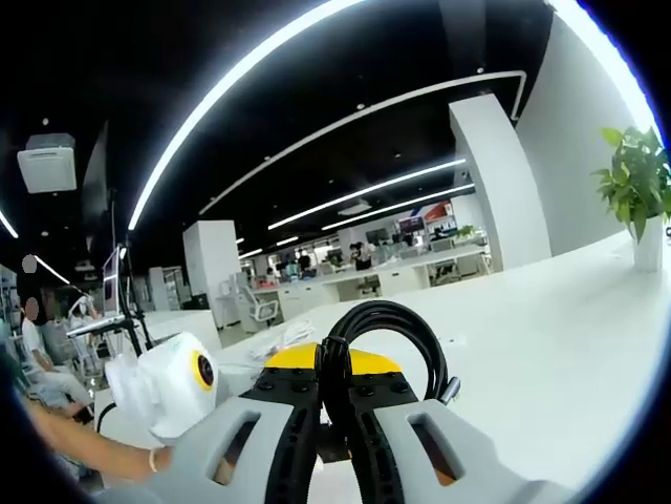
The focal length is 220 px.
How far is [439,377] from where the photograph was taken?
111 millimetres

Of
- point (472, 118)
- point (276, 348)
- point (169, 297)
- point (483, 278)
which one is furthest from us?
point (169, 297)

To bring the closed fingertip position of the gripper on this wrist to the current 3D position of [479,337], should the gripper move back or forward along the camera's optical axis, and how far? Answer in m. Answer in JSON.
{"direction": "forward", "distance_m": 0.222}

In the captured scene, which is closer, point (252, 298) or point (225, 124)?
point (225, 124)

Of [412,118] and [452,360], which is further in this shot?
[412,118]

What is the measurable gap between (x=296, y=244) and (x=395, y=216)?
8.125 feet

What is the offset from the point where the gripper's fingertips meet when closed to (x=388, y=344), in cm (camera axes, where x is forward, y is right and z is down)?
(34.3, 11.6, 16.0)

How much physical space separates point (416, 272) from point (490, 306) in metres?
1.93

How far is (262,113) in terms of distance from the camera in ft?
7.21

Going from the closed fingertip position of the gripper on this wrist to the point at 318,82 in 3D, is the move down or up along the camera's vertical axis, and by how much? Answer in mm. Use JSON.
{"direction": "up", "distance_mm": 1882}

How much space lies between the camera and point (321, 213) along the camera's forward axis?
5.13 m

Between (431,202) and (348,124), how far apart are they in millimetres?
3252

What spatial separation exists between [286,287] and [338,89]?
106.25 inches

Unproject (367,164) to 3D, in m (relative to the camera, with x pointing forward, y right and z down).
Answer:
(3.910, 0.636, -1.641)

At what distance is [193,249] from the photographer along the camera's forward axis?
4.44 m

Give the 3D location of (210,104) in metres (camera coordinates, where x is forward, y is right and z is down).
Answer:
(1.473, -1.139, -1.359)

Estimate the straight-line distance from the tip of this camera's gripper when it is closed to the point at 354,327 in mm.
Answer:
10

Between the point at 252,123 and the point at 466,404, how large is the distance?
303.1cm

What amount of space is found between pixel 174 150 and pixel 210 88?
0.97 m

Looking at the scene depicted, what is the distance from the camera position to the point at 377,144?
329.1cm

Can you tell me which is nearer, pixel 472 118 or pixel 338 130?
pixel 472 118

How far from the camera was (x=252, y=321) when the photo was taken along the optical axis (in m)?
3.49

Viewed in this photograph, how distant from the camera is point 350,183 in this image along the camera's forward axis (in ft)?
15.00

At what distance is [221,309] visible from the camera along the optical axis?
13.849 ft

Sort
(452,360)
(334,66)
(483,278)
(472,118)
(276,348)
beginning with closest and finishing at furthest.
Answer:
(452,360)
(276,348)
(483,278)
(334,66)
(472,118)

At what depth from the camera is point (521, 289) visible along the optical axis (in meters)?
0.49

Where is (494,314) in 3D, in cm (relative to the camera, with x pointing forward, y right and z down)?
(41.9, 39.1, 15.3)
